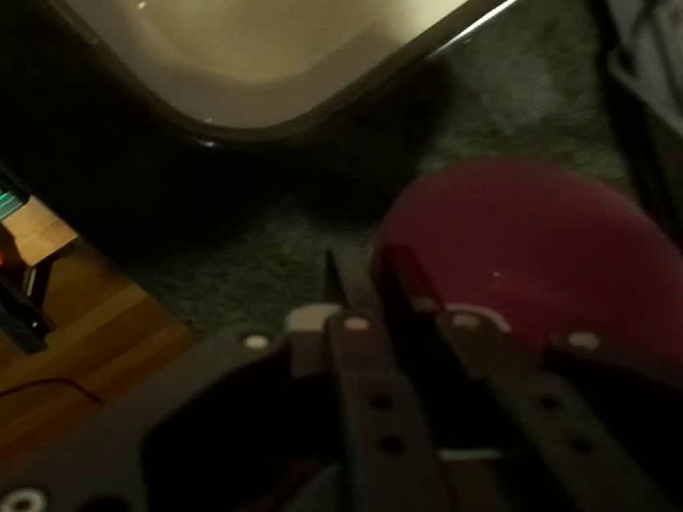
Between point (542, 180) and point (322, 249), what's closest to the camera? point (542, 180)
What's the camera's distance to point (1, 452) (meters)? 2.107
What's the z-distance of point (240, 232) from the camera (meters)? 0.418
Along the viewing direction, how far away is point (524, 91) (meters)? 0.387
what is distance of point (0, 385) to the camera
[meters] 1.852
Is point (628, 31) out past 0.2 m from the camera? Yes.
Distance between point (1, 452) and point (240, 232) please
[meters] 2.057
